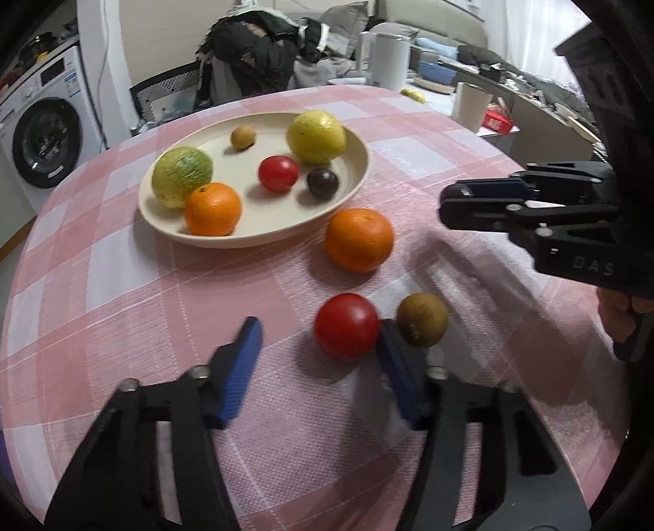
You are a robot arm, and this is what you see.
Between the surface at x=225, y=446 and the surface at x=299, y=201, how much farther out is the latter (cm)? Leave out the unit. 9.6
From where this photo was taken, how far away is the surface at x=237, y=384 (cm)? Leave out the unit. 7.9
Can you tell how far the surface at x=174, y=116 is from the camera (cm)? Leave out the unit. 116.5
Tell me the distance from the viewpoint to the surface at x=185, y=365. (in cm) Leave out the unit. 11.2
